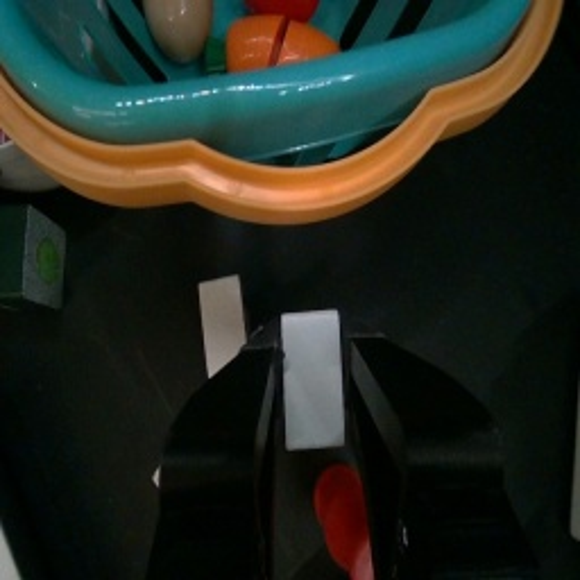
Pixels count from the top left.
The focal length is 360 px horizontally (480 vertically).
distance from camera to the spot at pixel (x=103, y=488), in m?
The spot at pixel (x=103, y=488) sits about 0.176 m away.
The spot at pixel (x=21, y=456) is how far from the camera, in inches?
Around 6.9 in.
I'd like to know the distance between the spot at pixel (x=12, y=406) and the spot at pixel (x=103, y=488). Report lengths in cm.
roughly 5.6 cm
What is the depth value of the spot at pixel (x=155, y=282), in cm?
The depth is 19.0 cm.
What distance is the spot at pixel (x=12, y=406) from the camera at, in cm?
Roughly 17.8 cm.
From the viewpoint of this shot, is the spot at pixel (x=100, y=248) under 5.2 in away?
No
